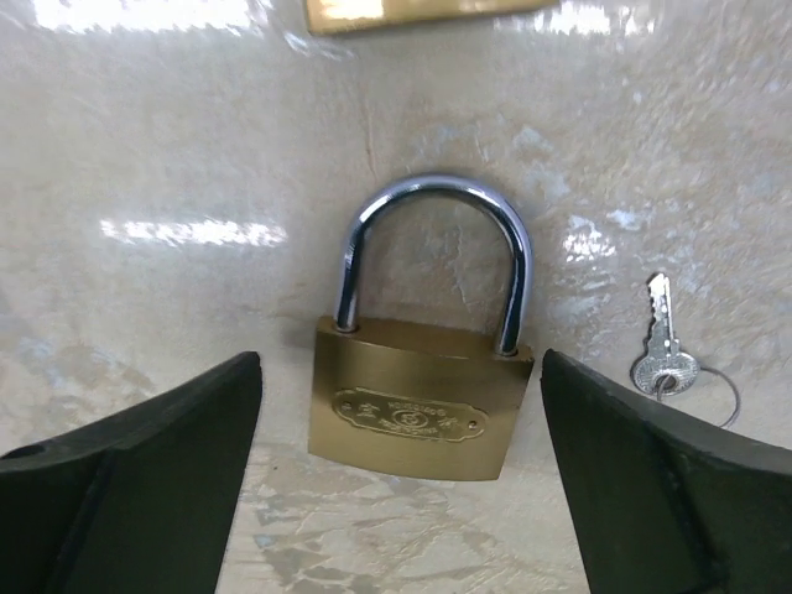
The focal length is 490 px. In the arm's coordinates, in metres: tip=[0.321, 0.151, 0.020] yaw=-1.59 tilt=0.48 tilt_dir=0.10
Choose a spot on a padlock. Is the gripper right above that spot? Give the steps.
Padlock: at (418, 402)
Where the gripper would land: (401, 363)
Offset right in the picture: about 0.006 m
Offset up in the picture: about -0.011 m
Picture right, in the arm's axes = (cos(yaw), sin(yaw)) = (cos(-1.59), sin(-1.59)) = (-0.019, -1.000)
Picture up, in the arm's axes = (-sin(yaw), cos(yaw)) = (1.000, -0.019)
Move = offset right * picture right + offset up * picture up = 0.006 * (-0.019, -1.000) + (-0.011) * (1.000, -0.019) = (-0.011, -0.006) m
New position = tip + move = (0.321, 0.151) + (-0.011, -0.006) = (0.310, 0.145) m
Length of the move = sqrt((-0.011)^2 + (-0.006)^2) = 0.013 m
Lined up (within 0.02 m)? 0.013 < 0.02, so yes
